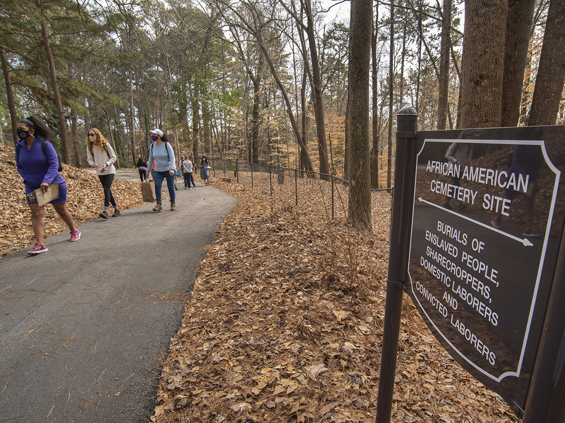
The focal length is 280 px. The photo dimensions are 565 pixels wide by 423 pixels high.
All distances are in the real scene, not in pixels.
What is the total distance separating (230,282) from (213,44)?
18691 millimetres

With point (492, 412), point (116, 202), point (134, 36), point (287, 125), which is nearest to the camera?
point (492, 412)

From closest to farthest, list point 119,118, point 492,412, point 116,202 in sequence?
point 492,412 < point 116,202 < point 119,118

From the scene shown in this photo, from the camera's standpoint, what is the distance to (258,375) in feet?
8.05

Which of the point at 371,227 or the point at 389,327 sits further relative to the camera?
the point at 371,227

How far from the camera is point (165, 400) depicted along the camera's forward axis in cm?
225

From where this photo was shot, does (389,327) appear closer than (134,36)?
Yes

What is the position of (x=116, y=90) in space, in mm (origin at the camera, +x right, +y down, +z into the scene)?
(-24259, -17653, 41344)

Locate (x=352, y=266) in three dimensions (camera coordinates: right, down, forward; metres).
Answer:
(0.94, 0.74, 3.77)

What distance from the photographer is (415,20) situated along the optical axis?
16562 mm

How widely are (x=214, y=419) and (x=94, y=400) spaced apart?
966 millimetres

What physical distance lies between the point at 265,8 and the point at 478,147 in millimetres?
15132

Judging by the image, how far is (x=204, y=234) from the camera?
20.3ft

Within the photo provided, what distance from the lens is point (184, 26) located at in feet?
32.6

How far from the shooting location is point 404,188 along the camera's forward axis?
1400 millimetres

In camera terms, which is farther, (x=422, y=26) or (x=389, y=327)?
(x=422, y=26)

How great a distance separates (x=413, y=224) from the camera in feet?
4.60

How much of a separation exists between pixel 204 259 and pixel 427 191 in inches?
166

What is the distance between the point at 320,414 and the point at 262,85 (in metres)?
27.8

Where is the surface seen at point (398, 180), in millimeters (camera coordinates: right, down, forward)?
(579, -157, 1416)

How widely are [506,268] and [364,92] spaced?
20.8ft

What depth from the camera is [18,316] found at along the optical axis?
3180 mm

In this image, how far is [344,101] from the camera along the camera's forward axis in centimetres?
3281
